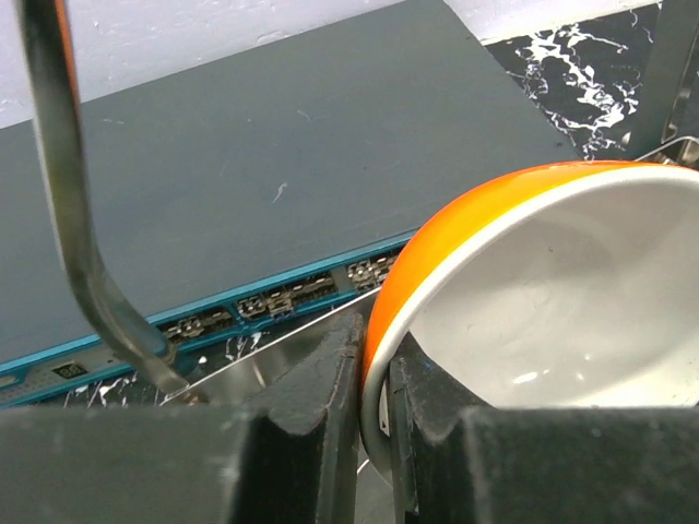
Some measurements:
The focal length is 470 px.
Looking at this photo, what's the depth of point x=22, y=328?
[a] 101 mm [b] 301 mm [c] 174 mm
[b] 301 mm
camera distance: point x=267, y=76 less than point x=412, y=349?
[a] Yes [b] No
[b] No
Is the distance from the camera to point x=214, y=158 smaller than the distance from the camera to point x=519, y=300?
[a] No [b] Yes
[a] No
